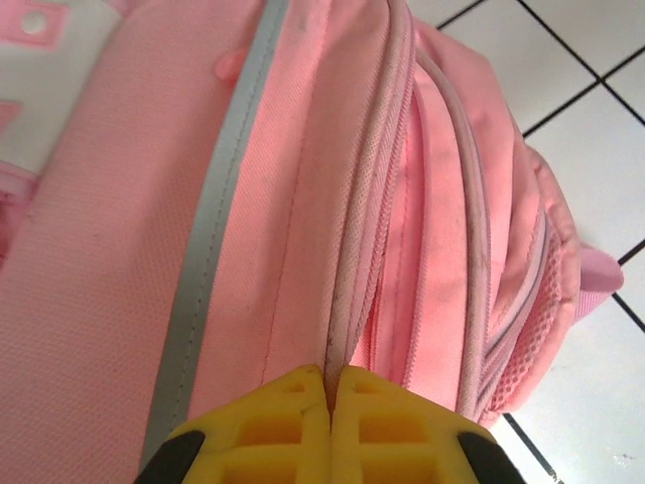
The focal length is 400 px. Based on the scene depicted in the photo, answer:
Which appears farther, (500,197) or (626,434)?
(626,434)

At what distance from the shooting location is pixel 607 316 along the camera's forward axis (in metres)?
0.240

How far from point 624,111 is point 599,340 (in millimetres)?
158

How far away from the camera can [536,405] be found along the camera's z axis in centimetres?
23.0

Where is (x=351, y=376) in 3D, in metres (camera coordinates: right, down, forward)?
(0.006, 0.028, 0.084)

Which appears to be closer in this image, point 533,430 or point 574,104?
point 533,430

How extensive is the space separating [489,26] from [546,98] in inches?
2.68

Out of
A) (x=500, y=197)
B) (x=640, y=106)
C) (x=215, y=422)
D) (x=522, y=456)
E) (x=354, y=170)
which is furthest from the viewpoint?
(x=640, y=106)

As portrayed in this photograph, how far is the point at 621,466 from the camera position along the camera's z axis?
0.728 ft

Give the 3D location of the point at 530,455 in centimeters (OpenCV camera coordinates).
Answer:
(11.9, 12.0, 22.4)

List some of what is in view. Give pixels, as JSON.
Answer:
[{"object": "bag", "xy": [111, 262]}]

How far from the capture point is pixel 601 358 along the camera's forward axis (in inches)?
9.24

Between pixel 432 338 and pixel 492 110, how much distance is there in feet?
0.375

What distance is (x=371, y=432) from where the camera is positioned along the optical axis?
0.071 m

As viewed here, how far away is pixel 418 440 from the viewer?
6.8cm

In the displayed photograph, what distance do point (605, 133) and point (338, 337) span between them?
0.275 meters

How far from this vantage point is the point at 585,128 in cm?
26.9

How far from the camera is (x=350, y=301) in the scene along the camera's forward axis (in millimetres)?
96
